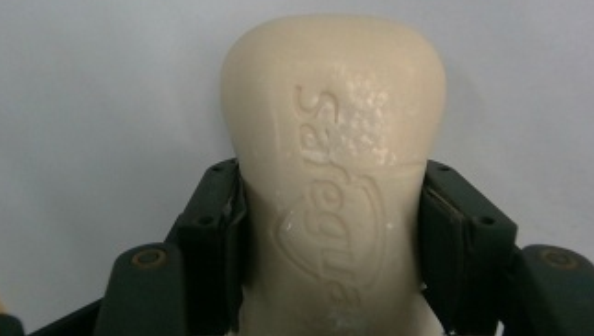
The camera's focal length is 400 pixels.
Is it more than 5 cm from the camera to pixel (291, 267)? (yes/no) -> Yes.
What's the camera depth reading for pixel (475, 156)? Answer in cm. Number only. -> 13.1
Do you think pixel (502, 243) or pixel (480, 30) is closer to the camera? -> pixel (502, 243)
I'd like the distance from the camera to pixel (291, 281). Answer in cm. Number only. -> 8.1
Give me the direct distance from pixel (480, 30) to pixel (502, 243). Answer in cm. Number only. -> 8.8
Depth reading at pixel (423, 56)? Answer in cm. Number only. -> 8.7
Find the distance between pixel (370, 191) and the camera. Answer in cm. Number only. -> 8.2
